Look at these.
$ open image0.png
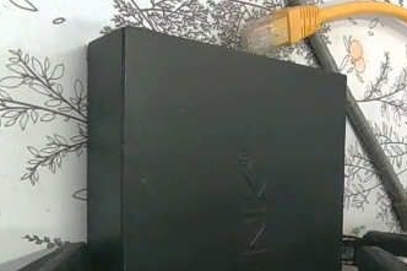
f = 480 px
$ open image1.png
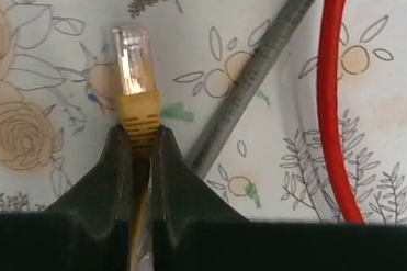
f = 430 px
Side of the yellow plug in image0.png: right.
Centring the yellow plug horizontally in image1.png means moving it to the right.
